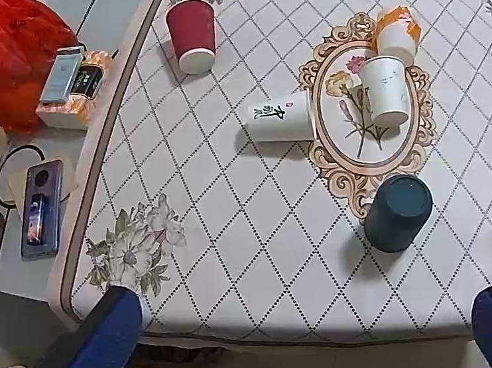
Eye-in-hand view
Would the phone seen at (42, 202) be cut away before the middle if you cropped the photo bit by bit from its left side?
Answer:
Yes
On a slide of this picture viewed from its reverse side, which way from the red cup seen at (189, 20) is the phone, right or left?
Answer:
Right
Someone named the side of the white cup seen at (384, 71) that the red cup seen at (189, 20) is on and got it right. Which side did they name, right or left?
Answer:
Left
